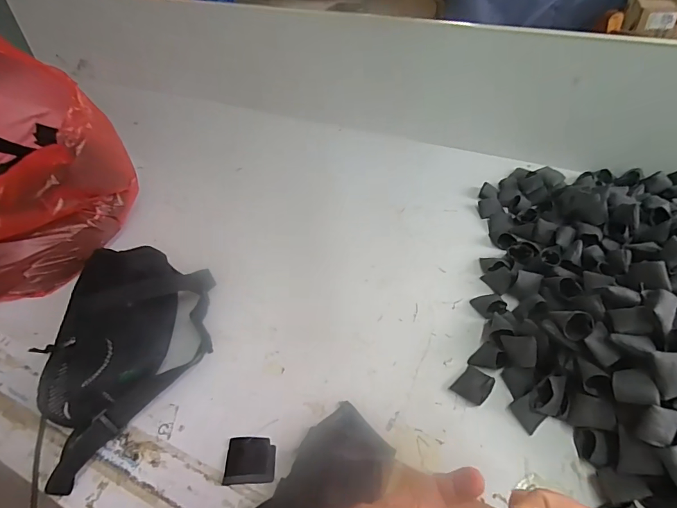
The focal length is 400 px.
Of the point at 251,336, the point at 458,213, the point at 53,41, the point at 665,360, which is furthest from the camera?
the point at 53,41

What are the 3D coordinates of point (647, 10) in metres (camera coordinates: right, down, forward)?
(1.386, -1.093, 1.784)

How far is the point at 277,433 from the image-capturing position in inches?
18.15

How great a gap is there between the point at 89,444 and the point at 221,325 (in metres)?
0.20

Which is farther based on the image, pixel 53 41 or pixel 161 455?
pixel 53 41

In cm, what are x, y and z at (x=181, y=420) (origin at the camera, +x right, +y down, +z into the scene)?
(-18.7, 19.9, 47.5)

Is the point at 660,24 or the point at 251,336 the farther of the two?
the point at 660,24

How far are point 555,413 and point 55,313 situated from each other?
0.69 m

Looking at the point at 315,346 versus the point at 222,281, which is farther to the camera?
the point at 222,281

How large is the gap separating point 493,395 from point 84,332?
1.644 feet

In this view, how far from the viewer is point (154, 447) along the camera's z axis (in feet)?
1.49

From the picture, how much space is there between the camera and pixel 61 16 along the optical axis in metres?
1.29

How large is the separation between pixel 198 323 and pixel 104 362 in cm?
12.5

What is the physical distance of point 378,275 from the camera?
2.079ft

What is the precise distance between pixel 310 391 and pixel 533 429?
0.848ft

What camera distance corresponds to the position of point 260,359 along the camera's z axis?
532mm

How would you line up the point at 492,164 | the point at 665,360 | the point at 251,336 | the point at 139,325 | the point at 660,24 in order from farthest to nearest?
1. the point at 660,24
2. the point at 492,164
3. the point at 251,336
4. the point at 139,325
5. the point at 665,360

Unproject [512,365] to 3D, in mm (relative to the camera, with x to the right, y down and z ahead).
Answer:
(213, 136, 486)

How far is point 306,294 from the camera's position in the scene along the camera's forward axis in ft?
2.01

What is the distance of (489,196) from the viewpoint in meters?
0.76

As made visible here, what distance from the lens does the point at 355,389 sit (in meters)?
0.49

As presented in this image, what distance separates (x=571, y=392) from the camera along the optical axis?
44.4 cm

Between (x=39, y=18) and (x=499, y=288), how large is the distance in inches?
64.36
